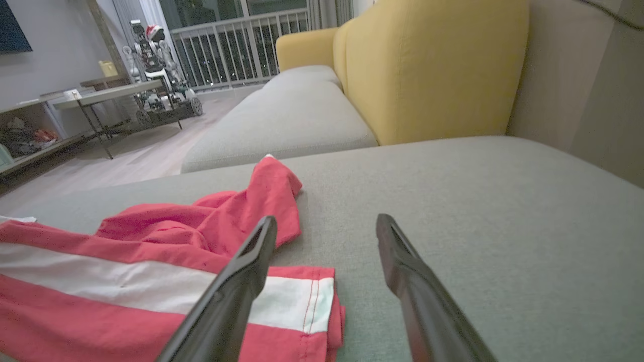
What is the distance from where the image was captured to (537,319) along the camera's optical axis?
181mm

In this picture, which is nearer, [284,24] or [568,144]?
[568,144]

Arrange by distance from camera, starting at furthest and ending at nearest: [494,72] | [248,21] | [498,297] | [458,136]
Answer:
[248,21] > [458,136] > [494,72] > [498,297]

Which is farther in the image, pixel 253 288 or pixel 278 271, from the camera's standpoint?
pixel 278 271

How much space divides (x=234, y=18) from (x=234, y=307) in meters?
4.429

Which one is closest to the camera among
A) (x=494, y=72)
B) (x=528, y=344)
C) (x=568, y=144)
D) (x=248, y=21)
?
(x=528, y=344)

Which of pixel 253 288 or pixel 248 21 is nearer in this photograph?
pixel 253 288

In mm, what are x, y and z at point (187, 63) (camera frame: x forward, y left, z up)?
(3701, 2039, 2107)

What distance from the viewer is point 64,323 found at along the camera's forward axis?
0.176 metres

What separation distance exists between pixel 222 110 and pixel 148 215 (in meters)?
3.109

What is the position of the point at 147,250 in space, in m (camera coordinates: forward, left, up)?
(0.215, 0.153, -0.043)

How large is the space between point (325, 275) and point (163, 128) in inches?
117.04

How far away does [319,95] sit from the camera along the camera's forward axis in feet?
3.500

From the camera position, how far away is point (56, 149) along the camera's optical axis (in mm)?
2147

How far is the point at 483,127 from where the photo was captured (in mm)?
616

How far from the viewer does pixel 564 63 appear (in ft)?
1.507

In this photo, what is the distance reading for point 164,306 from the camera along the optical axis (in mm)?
192

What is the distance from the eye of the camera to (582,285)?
7.75 inches

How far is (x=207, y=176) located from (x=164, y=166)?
144.2cm

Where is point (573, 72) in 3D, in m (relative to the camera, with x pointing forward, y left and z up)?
(0.447, -0.479, 0.248)

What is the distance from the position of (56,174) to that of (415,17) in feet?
8.373

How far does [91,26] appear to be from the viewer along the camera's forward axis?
2674 millimetres

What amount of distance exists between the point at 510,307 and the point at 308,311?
158 mm
